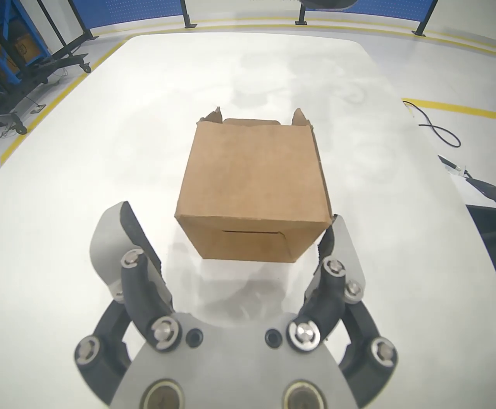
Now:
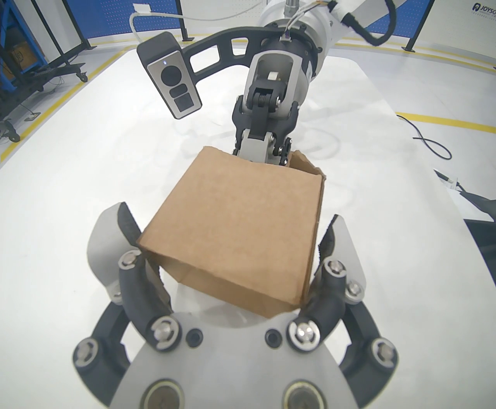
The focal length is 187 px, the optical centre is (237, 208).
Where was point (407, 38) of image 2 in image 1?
[417, 22]
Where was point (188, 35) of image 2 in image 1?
[191, 21]
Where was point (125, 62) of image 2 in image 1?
[127, 50]
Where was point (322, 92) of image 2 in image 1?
[325, 75]
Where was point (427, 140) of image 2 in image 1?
[436, 127]
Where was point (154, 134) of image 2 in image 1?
[157, 119]
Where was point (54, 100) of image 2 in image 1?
[59, 91]
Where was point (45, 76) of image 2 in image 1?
[49, 67]
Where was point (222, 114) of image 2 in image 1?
[223, 97]
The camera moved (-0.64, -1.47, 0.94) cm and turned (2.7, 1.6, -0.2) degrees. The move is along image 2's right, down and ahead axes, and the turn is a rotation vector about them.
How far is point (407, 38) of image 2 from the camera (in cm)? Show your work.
Same point in image 1: (417, 22)
Lens distortion: too large to triangulate
Depth by eye ≈ 216.3 cm
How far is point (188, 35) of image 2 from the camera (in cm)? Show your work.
Same point in image 1: (191, 21)
Lens distortion: too large to triangulate
Depth by eye ≈ 238.1 cm
